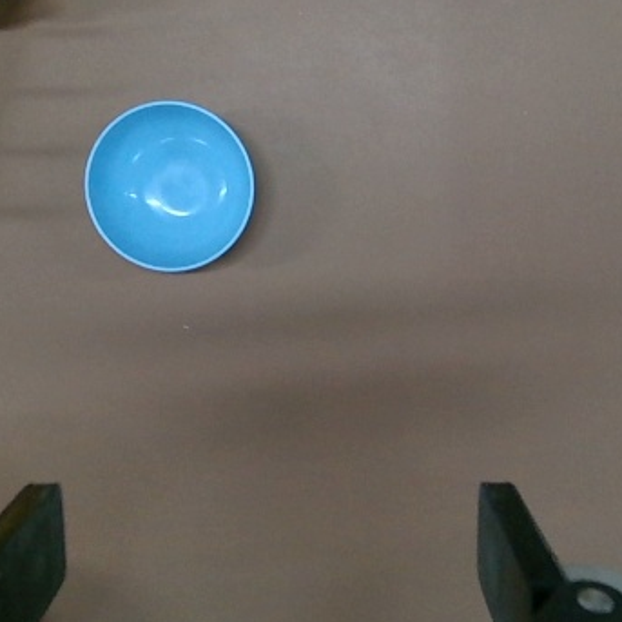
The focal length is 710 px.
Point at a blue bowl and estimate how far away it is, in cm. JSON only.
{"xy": [169, 165], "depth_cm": 59.1}
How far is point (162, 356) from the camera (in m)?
0.615
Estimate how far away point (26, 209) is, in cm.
60.7
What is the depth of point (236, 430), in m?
0.619
